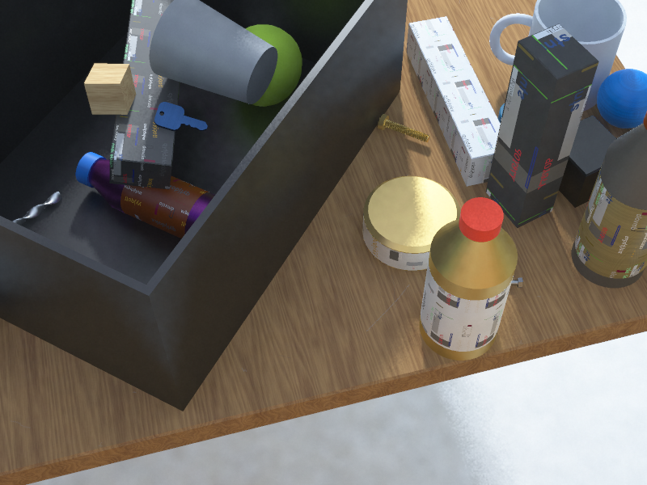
sensor-to-bolt at (401,128) distance ... 0.898 metres
the key at (175,118) camera depth ... 0.791 metres
the point at (220,99) camera depth ... 0.932 metres
closer: the point at (525,401) or the ball at (623,98) ... the ball at (623,98)
the point at (184,119) depth from viewpoint ... 0.793 metres
the point at (501,109) observed depth ... 0.870 metres
the point at (277,310) range from camera ... 0.790 metres
direct distance the bolt at (401,128)–the ball at (623,98) ... 0.209 metres
